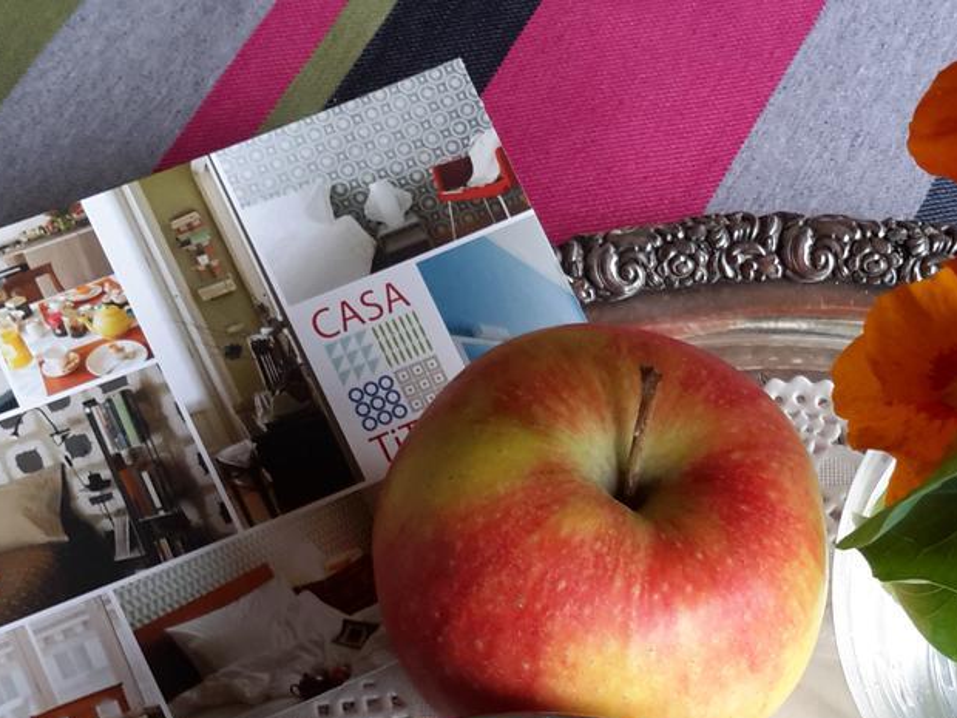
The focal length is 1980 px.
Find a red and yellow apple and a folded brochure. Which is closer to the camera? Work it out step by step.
Red and yellow apple: pixel (605, 539), depth ≈ 31.4 cm
Folded brochure: pixel (118, 473), depth ≈ 38.5 cm
Comparison: 31.4 < 38.5
Closer: red and yellow apple
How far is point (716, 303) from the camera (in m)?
0.396
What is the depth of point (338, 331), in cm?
39.3
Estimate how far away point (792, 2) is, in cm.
45.9
